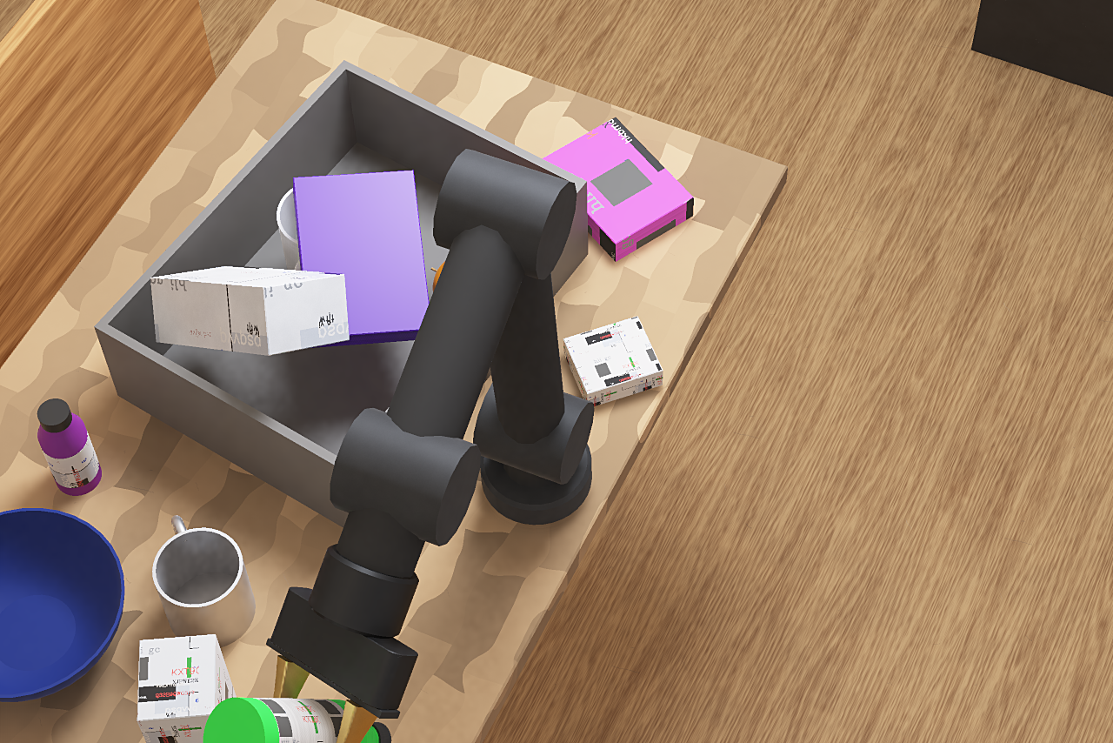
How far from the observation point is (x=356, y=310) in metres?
2.073

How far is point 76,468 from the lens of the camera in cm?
206.9

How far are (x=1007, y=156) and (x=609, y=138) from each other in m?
1.120

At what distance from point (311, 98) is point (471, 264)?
2.010ft

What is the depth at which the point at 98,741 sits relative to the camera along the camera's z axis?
1.963 metres

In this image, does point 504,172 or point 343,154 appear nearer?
point 504,172

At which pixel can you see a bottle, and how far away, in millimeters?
(68,448), 2041 millimeters

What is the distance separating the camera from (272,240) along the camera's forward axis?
2.272m

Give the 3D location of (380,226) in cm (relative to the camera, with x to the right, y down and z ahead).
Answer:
(-17.0, -14.0, 210.6)

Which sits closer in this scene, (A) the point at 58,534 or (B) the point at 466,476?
(B) the point at 466,476

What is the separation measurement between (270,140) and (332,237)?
0.530 ft

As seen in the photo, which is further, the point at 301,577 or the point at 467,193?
the point at 301,577

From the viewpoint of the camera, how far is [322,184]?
211.4 centimetres

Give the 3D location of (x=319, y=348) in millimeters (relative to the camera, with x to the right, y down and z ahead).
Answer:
(-239, -23, 2194)

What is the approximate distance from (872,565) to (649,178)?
31.80 inches

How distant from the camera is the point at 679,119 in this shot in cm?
328.8

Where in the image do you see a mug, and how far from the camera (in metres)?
[203, 584], 2.046 metres

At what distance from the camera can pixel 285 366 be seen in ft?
7.161

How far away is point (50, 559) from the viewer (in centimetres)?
204.6
